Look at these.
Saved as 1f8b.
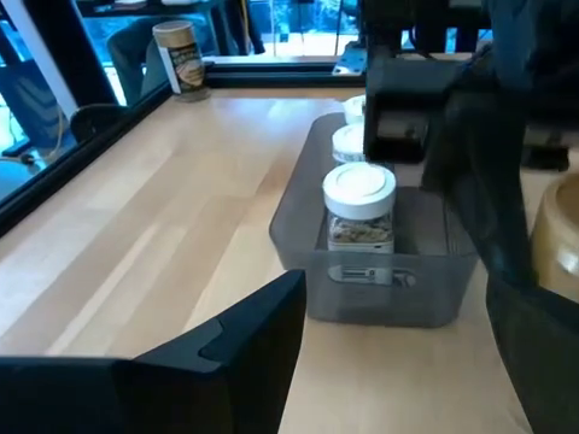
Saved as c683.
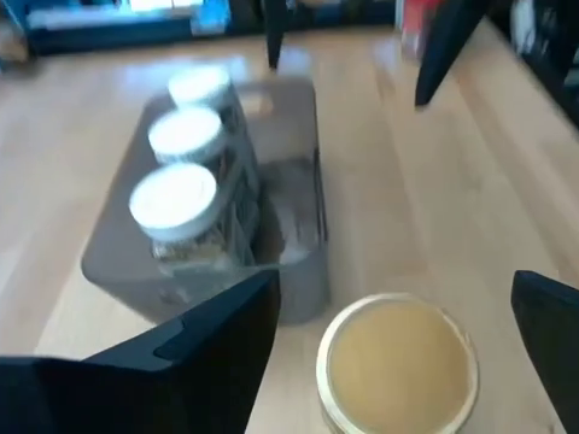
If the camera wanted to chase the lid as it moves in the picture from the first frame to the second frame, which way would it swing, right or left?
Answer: left
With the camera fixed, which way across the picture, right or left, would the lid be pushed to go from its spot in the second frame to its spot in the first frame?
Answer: right
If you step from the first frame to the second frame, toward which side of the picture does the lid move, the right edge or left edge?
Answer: left edge
